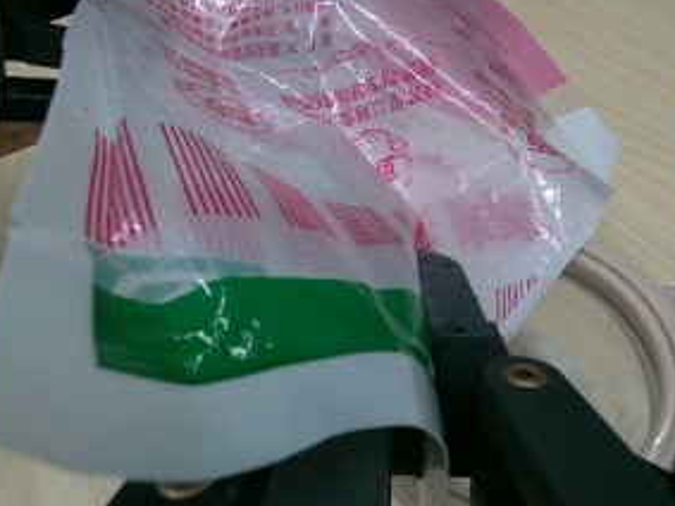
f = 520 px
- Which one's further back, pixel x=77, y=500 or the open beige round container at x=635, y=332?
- pixel x=77, y=500
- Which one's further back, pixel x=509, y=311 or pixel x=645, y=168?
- pixel x=645, y=168
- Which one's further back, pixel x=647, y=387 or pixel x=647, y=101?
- pixel x=647, y=101
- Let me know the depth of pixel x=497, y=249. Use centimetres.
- 12.0 centimeters
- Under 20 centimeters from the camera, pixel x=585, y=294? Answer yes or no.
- yes
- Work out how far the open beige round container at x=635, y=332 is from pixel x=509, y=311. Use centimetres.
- 3.5 centimeters
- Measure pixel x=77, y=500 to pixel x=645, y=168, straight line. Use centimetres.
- 30.2 centimeters
